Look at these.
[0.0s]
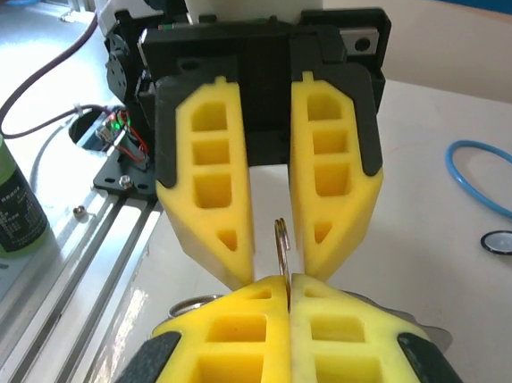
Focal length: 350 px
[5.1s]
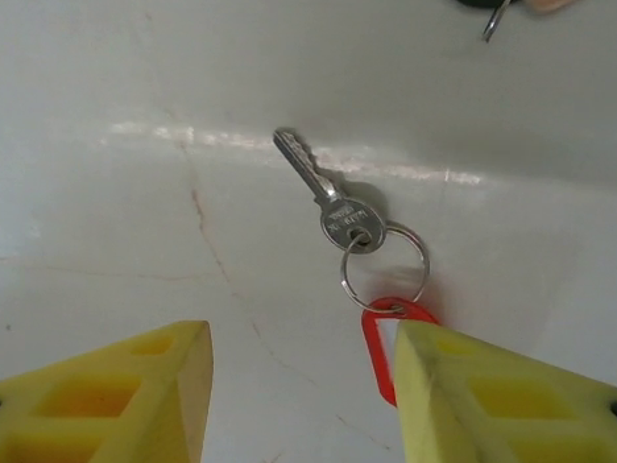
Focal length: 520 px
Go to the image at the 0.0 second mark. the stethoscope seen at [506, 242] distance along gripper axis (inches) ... 9
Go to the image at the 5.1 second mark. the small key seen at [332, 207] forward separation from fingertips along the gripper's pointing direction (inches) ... 2
